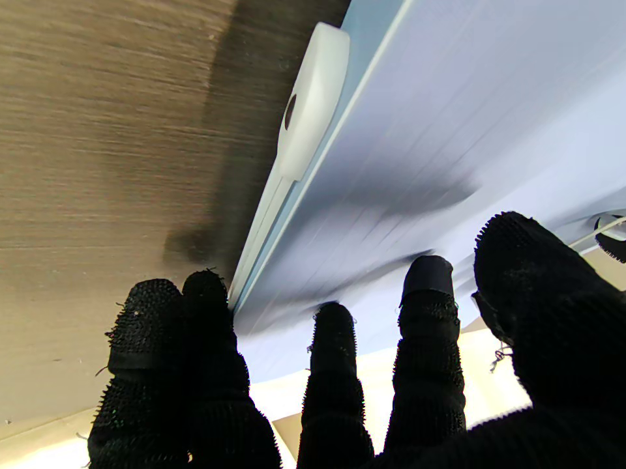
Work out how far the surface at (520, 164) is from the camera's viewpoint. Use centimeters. The camera is 10.5 centimeters from the surface at (520, 164).
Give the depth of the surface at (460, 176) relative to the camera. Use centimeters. The camera is 10.0 centimeters from the surface at (460, 176).
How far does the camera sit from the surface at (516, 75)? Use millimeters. The camera is 74 millimeters from the surface at (516, 75).
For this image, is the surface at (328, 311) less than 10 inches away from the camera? yes
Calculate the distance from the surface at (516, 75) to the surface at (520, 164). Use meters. It's about 0.039 meters.
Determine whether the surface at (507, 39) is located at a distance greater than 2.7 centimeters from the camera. yes
